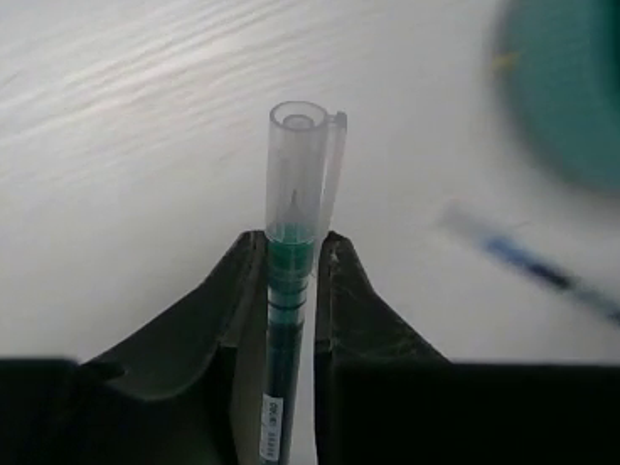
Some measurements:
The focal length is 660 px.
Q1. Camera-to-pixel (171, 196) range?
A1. approximately 31.1 cm

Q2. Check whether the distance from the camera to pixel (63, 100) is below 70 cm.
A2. yes

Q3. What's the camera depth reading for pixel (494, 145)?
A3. approximately 34.1 cm

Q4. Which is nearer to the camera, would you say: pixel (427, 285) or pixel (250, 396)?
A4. pixel (250, 396)

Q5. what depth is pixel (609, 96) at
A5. approximately 27.2 cm

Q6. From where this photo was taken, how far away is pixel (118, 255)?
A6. approximately 31.0 cm

